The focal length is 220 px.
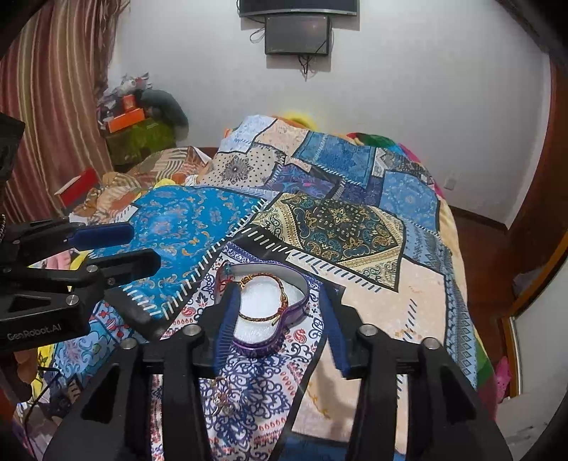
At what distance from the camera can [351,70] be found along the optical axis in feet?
3.296

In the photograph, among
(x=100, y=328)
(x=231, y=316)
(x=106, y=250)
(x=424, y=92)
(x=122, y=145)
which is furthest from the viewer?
(x=122, y=145)

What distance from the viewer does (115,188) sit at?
775 mm

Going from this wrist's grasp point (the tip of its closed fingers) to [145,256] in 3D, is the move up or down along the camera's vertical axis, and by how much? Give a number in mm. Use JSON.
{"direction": "up", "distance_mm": 23}

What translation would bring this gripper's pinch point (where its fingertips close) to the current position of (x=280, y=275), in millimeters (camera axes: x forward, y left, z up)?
(107, -4, -8)

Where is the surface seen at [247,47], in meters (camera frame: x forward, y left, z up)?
(1.049, 0.193, 1.237)

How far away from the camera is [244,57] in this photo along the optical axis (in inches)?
43.47

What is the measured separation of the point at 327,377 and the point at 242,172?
56.3 centimetres

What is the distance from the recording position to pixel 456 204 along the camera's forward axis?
133.0cm

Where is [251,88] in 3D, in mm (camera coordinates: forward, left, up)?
(1247, 170, 997)

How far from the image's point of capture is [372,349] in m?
0.064

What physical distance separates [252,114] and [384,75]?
939 millimetres

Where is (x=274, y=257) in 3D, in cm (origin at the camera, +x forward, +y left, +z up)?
(29.2, 0.3, -3.1)

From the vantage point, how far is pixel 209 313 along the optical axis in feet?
0.287

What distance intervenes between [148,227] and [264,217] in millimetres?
197

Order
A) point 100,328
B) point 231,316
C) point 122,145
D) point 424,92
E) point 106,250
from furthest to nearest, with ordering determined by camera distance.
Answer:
point 122,145
point 424,92
point 106,250
point 100,328
point 231,316

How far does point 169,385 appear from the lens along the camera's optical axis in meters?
0.046

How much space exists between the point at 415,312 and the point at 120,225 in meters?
0.339

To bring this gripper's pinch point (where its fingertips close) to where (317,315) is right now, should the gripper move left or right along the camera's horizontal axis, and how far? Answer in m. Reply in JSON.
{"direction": "right", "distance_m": 0.045}

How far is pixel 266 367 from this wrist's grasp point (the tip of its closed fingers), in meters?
0.095

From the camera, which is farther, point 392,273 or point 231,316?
point 392,273

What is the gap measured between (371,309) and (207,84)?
1.698m

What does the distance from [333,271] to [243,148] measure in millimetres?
522

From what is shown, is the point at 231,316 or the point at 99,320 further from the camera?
the point at 99,320

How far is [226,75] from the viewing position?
1209 millimetres

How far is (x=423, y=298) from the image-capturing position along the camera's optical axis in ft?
0.827
